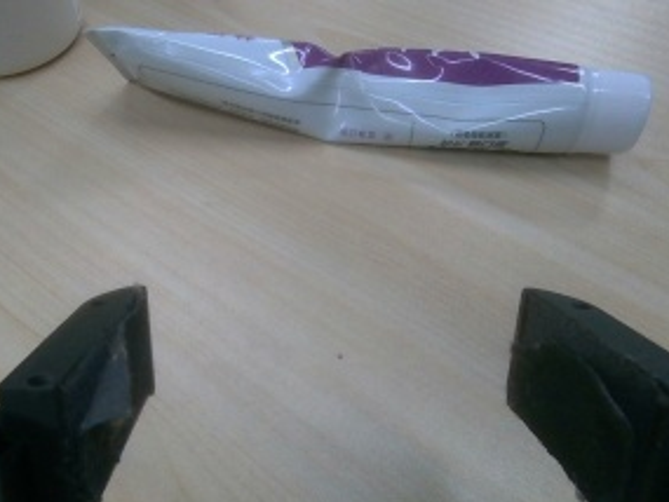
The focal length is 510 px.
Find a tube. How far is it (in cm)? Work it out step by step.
Pixel: (376, 97)
Opposite edges: (124, 77), (646, 114)
Apparent size = √((646 - 124)² + (114 - 77)²) = 523 px
Real size ≈ 19.2 cm
Distance = focal length × real size / apparent size = 510 × 19.2 / 523 = 18.7 cm
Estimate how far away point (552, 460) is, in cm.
13.3
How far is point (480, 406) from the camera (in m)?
0.142
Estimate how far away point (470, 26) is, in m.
0.241
